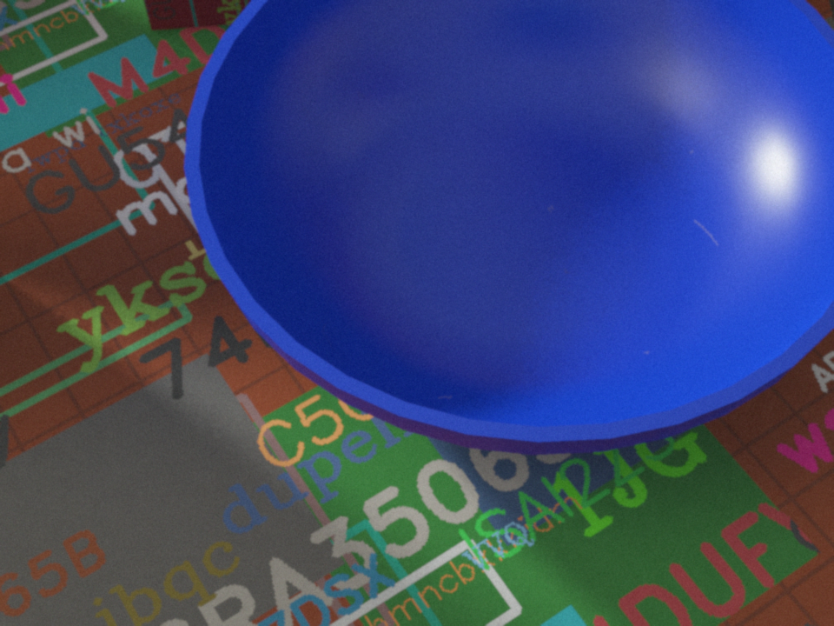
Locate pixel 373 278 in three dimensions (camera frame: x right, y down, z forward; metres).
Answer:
(-0.010, -0.008, 0.278)

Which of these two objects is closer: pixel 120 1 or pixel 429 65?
pixel 429 65

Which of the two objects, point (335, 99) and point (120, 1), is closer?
point (335, 99)

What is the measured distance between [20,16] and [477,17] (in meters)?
0.12

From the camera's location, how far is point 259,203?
0.893ft

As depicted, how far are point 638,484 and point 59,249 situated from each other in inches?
5.64

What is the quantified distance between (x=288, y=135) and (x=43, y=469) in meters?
0.09

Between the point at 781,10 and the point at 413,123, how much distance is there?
0.09m

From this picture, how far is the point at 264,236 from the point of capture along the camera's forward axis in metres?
0.27

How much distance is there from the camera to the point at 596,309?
0.27 m

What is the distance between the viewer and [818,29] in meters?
0.27

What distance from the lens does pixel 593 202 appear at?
28.9 centimetres

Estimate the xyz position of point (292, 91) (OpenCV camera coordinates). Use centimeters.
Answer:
(-2.9, -5.2, 28.7)

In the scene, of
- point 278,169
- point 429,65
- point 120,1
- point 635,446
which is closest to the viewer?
point 635,446

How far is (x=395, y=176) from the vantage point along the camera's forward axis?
29.4cm

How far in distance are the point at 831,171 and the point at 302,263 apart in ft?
0.38

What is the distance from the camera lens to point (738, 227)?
27.9 cm

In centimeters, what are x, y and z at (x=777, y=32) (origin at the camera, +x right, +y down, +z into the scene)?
(8.2, -6.4, 28.0)

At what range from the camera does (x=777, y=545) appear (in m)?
0.25

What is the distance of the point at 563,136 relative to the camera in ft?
0.98

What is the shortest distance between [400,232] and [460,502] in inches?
2.64

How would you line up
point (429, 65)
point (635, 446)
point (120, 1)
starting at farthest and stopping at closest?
point (120, 1) → point (429, 65) → point (635, 446)

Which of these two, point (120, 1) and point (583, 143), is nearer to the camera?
point (583, 143)
